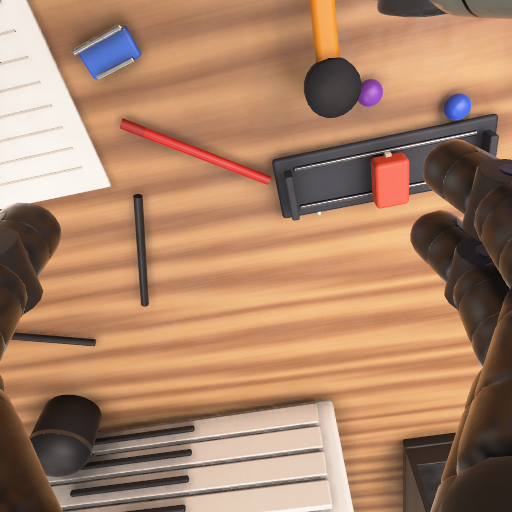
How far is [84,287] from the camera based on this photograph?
1.702ft

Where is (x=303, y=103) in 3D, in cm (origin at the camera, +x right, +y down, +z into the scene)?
(4.5, -14.5, 39.3)

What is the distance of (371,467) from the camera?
0.79 meters

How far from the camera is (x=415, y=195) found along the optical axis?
17.79 inches

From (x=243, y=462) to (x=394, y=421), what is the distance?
10.85 inches

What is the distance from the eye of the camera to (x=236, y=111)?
39.6cm

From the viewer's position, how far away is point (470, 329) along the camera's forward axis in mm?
98

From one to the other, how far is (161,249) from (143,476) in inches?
14.04

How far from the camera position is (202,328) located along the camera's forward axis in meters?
0.56

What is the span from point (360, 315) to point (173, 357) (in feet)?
0.89

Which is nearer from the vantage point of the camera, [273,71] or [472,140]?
[273,71]

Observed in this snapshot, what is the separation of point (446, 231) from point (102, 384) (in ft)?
2.03

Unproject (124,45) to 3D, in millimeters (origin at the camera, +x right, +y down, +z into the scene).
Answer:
(-113, -180, 354)

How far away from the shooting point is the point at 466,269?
109 mm

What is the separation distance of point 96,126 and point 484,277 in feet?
1.28

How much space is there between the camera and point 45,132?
1.310 feet

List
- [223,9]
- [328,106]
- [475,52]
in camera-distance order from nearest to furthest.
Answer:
1. [328,106]
2. [223,9]
3. [475,52]

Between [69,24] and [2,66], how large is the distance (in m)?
0.07

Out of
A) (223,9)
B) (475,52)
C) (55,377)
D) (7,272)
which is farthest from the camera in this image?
(55,377)

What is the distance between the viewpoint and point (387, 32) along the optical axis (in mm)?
359

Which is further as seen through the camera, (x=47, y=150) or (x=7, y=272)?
(x=47, y=150)

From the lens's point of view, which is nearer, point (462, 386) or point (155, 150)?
point (155, 150)

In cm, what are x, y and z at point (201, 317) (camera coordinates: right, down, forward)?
(-7.3, 8.2, 55.2)
